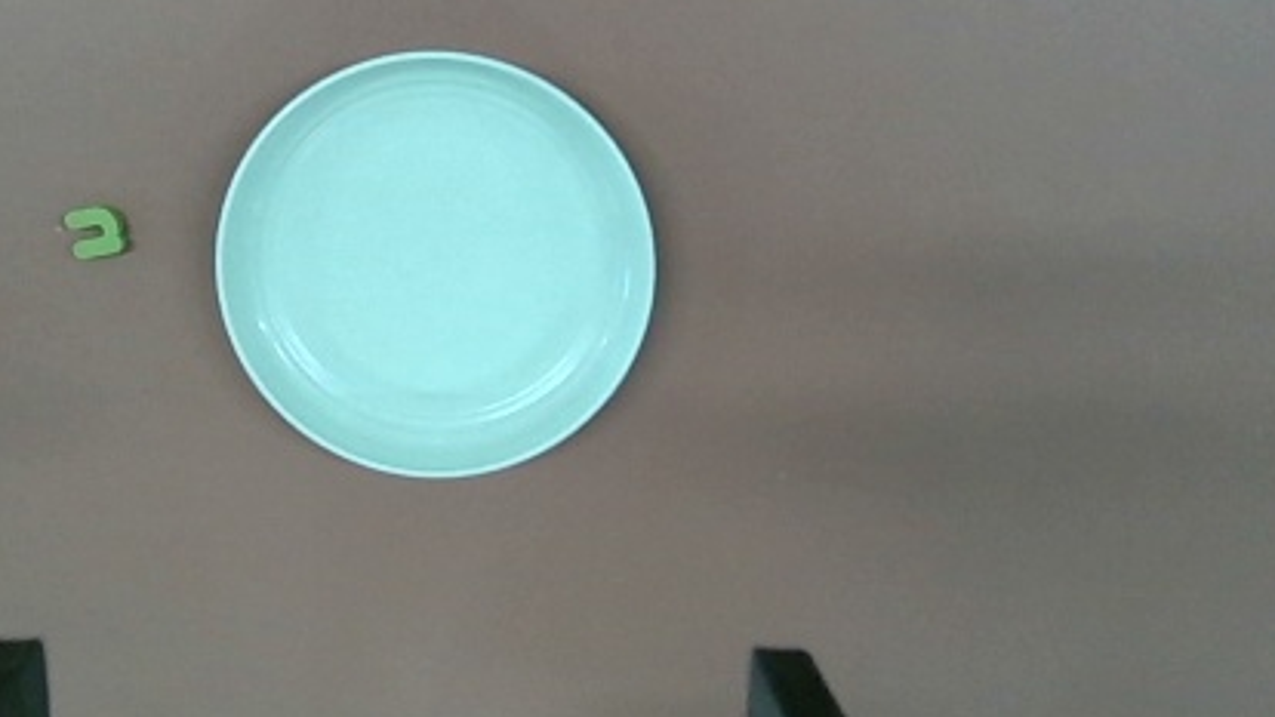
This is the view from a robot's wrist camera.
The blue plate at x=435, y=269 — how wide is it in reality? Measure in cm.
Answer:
Roughly 19.8 cm.
